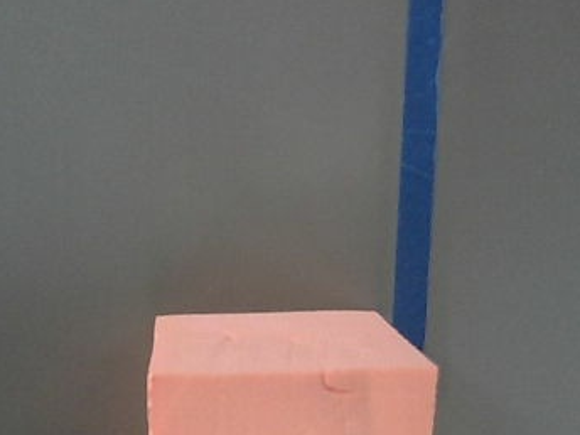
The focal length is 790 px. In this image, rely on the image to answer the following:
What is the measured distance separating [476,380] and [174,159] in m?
0.108

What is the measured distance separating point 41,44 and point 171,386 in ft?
0.334

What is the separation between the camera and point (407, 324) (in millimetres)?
228

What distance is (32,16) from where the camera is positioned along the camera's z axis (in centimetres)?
20.8

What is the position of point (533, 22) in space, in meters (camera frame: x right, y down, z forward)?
(0.066, -0.053, 0.224)

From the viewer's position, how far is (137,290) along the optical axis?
218 mm

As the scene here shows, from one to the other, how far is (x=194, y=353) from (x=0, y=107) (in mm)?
87

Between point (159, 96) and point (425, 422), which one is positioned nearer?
point (425, 422)

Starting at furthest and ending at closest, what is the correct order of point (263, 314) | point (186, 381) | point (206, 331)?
point (263, 314), point (206, 331), point (186, 381)

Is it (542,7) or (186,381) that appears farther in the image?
(542,7)

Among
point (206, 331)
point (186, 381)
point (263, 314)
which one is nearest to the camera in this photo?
point (186, 381)

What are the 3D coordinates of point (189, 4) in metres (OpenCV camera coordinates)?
(-0.027, -0.056, 0.212)

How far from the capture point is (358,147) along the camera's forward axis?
0.221m

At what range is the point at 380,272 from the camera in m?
0.225

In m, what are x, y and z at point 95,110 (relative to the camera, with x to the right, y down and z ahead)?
(-0.052, -0.029, 0.212)

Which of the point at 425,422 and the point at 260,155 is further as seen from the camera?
the point at 260,155

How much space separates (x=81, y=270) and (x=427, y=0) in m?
0.119

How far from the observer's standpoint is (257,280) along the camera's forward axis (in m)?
0.221

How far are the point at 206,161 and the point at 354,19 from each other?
0.180ft

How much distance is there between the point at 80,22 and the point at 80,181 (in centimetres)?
4.1

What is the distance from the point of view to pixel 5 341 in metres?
0.215

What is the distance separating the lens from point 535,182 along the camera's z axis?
0.749 feet

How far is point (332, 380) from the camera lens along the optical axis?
0.543 feet
